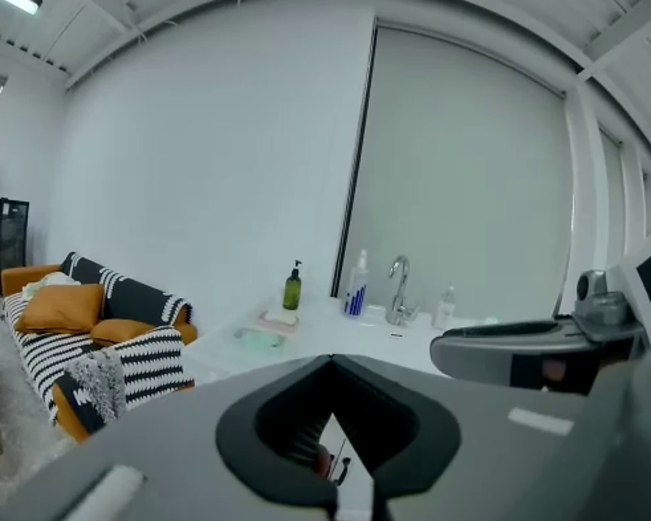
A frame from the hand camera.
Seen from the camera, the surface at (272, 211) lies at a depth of 80.6 cm.
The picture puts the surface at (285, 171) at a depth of 79.2 cm.
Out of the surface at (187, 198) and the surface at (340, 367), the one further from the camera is the surface at (187, 198).
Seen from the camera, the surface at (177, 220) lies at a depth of 87.1 cm.
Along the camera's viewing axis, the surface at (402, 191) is 90.6 cm out.
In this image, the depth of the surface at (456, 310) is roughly 90.5 cm.
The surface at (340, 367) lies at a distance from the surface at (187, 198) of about 109.4 cm.
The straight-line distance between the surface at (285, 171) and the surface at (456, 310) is 106.4 cm.
